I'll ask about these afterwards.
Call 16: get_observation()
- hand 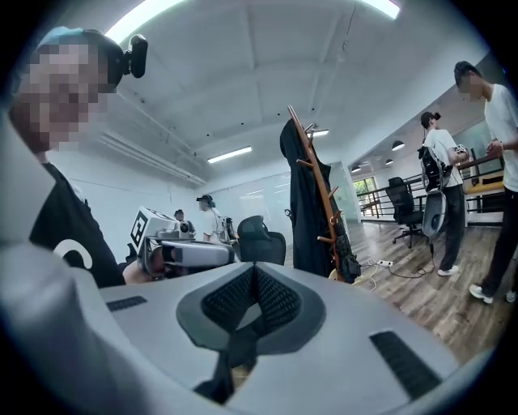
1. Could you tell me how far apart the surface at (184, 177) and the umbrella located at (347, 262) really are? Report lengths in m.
4.07
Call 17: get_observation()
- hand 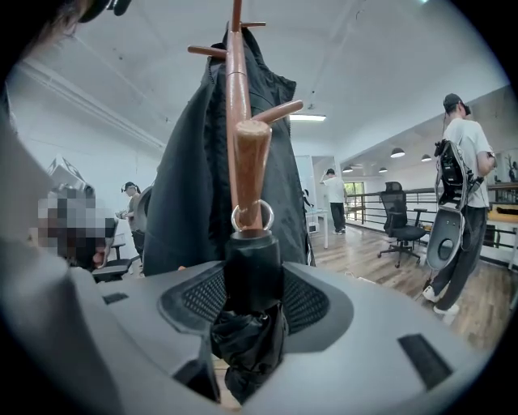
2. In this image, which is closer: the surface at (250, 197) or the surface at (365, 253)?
surface at (250, 197)
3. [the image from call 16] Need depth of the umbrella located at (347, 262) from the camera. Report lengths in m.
0.45
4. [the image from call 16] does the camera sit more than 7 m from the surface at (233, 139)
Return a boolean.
False
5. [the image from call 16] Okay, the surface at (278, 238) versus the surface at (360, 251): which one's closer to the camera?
surface at (278, 238)
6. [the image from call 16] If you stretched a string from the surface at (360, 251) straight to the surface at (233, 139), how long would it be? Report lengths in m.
4.37
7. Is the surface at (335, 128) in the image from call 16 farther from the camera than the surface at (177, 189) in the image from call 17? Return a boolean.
True
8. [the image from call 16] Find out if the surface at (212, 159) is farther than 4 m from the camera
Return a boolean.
False
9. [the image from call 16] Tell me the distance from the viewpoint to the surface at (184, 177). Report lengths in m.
3.33
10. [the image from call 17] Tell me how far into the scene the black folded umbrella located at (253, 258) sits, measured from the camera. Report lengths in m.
0.08
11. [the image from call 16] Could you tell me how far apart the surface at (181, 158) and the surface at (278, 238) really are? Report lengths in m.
4.03
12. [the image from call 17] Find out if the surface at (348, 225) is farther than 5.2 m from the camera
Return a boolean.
False
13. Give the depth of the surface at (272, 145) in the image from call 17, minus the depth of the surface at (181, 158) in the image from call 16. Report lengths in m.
-3.21
